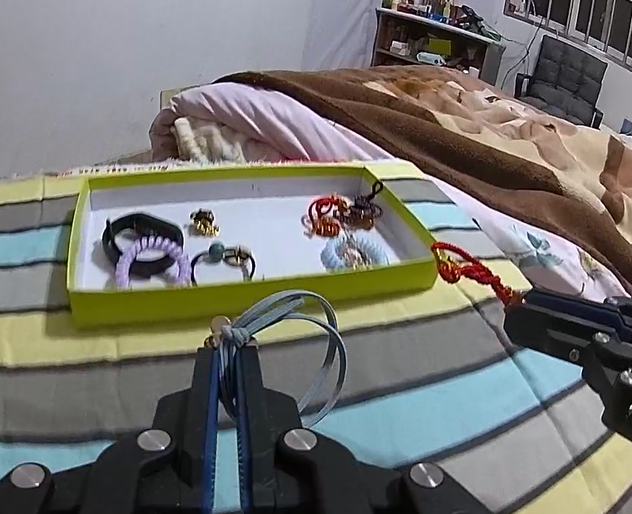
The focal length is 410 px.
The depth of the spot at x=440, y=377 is 10.3 inches.
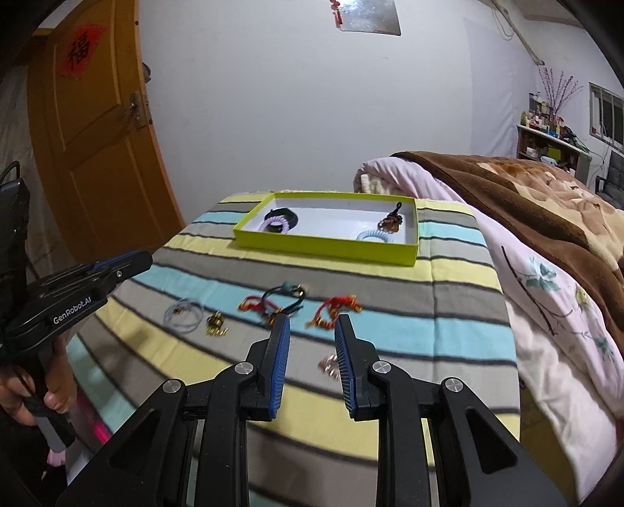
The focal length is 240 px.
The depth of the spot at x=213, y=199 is 52.9 inches.
